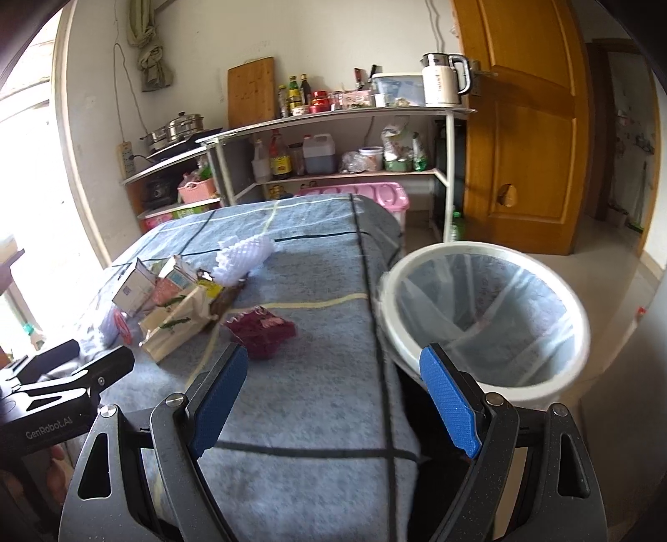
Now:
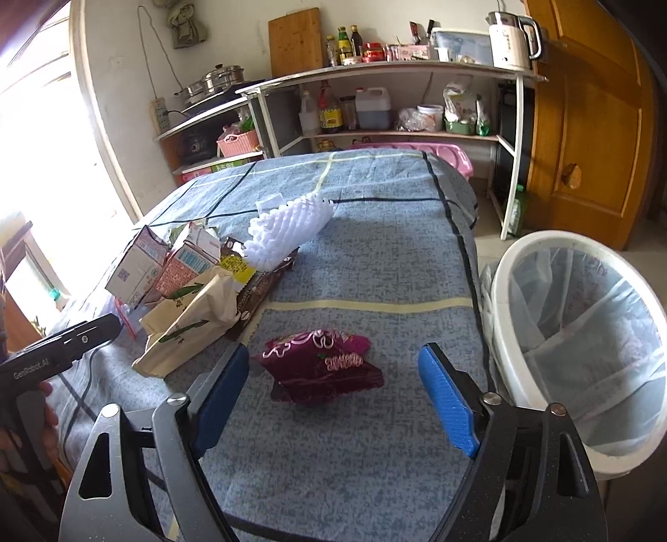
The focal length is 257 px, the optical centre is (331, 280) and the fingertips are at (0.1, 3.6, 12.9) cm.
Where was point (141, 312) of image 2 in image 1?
[138, 318]
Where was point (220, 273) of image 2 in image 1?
[199, 286]
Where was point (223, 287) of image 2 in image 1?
[202, 294]
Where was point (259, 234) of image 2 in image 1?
[223, 261]
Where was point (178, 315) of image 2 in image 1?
[169, 314]
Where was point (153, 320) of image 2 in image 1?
[149, 322]
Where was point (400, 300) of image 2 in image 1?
[317, 299]
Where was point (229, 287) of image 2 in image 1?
[204, 297]
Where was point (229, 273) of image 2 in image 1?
[204, 287]
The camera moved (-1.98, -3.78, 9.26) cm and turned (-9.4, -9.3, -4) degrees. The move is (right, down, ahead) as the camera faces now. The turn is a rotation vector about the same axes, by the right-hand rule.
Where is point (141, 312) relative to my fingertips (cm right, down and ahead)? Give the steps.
In image 1: (138, 318)
Lens distortion: too large to triangulate
Depth ~ 18.0 cm
Right of the camera ~ -16.9 cm
Down from the camera ~ 2.9 cm
Offset = (right, down, depth) - fingertips = (-16.9, 2.9, 18.0) - (0.1, 3.6, 12.9) = (-17.0, -0.7, 5.1) cm
Between the fingers? no
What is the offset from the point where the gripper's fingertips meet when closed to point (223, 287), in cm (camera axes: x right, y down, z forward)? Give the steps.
In image 1: (202, 294)
Lens distortion: small
Without the rotation = (202, 294) rotated by (9.4, 9.3, 4) degrees = (251, 245)
Shift in y = 245 - 287 = -42 px
Pixels from centre = 245 - 280 = -35 px
Depth = (focal length * move down - pixels from centre * move ahead) / shift = (257 * (-3.78) - (-35) * 9.26) / (-42) = (-971.46 - (-324.1)) / (-42) = -647.36 / (-42) = 15.4 cm
Right of the camera ~ -6.9 cm
Down from the camera ~ 0.4 cm
Offset = (right, down, depth) - fingertips = (-6.9, 0.4, 15.4) - (0.1, 3.6, 12.9) = (-7.0, -3.2, 2.5) cm
Between the fingers? no
